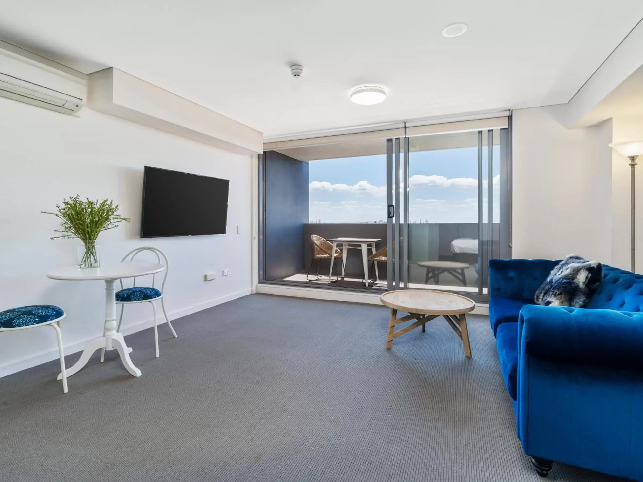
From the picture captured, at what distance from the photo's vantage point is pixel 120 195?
10.7 ft

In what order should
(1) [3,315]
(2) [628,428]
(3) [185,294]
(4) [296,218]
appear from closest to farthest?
(2) [628,428]
(1) [3,315]
(3) [185,294]
(4) [296,218]

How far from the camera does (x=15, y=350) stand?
2495 mm

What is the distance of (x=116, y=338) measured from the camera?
258cm

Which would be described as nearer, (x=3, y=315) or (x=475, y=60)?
(x=3, y=315)

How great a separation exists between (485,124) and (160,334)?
14.6 feet

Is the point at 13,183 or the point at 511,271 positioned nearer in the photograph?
the point at 13,183

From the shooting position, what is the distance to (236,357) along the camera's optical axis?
280 centimetres

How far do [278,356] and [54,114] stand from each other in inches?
111

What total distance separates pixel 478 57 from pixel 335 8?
1334mm

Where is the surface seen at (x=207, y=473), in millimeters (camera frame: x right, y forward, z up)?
(-525, 1485, -1067)

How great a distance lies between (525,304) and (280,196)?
433 cm

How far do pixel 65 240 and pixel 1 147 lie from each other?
0.83 m

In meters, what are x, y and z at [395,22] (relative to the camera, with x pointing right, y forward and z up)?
(0.50, 2.21, 1.48)

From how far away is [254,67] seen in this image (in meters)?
2.81

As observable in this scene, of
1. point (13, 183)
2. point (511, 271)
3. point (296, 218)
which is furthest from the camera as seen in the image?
point (296, 218)

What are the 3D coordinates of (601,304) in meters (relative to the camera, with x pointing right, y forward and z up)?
(1.80, 2.12, -0.41)

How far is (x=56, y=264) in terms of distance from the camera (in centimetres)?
276

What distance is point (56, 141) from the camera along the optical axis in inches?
108

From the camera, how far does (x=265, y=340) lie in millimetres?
3207

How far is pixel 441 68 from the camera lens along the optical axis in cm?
284

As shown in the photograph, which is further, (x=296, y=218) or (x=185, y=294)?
(x=296, y=218)

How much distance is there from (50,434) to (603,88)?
4581mm
